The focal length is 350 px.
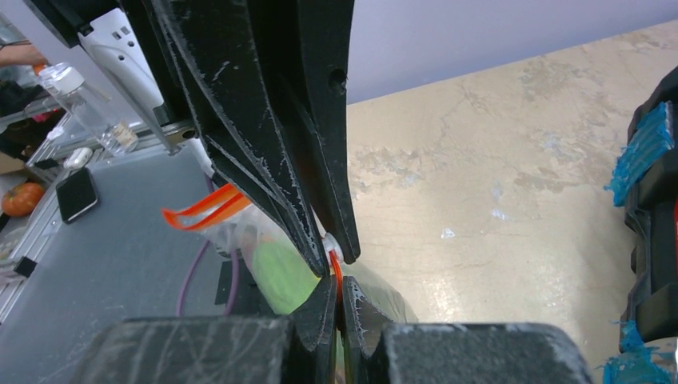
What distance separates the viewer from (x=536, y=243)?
405 mm

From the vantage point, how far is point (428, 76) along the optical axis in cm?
67.6

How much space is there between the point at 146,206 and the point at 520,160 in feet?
2.072

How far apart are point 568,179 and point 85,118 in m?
0.909

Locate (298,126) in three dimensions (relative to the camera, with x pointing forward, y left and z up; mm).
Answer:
(124, 17, 25)

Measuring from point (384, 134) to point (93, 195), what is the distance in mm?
581

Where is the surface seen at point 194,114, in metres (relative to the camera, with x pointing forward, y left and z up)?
(0.134, 0.058, 0.032)

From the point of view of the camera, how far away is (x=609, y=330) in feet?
1.088

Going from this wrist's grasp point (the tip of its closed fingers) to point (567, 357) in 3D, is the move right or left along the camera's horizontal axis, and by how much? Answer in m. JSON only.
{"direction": "right", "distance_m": 0.023}

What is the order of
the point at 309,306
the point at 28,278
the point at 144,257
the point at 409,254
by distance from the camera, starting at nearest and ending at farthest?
the point at 309,306 → the point at 409,254 → the point at 144,257 → the point at 28,278

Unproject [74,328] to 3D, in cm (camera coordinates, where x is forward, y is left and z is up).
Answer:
(49.4, 39.0, -19.0)

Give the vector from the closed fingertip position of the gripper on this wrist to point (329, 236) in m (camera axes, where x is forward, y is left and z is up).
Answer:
(0.005, 0.005, 0.019)

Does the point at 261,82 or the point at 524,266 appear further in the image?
the point at 524,266

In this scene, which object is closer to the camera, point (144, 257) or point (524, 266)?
point (524, 266)

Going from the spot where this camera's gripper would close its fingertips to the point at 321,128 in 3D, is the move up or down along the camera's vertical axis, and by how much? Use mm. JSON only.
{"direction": "up", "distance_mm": 60}

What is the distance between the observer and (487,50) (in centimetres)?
64.2

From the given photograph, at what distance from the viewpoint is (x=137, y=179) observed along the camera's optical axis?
0.694 metres

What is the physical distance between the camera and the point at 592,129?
1.611 feet

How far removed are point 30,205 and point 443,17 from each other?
281.9cm

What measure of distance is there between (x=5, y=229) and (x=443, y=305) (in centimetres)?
298.0

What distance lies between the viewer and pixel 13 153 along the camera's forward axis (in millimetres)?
1500

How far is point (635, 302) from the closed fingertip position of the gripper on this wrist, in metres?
0.237

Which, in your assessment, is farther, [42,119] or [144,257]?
[42,119]

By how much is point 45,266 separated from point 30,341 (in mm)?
145

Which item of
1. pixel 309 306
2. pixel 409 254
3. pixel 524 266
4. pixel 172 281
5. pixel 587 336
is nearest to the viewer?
pixel 309 306

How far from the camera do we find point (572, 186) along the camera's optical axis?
0.441m

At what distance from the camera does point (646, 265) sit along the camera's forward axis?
259 millimetres
